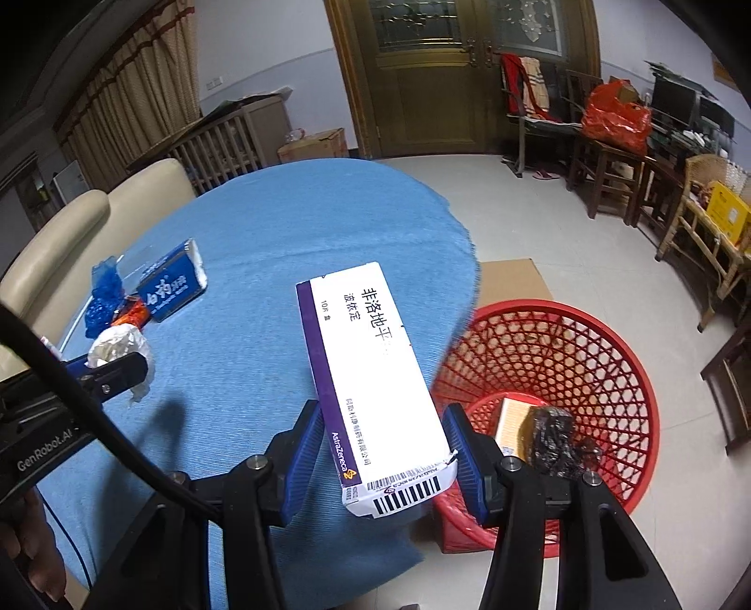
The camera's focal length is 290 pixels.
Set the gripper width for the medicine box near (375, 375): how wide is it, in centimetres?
3.9 centimetres or so.
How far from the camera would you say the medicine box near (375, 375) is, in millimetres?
That's 105 millimetres.
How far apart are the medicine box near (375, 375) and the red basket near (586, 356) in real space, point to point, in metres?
Around 0.262 metres, point to point.
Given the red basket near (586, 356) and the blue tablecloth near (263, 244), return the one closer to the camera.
The nearer one is the red basket.
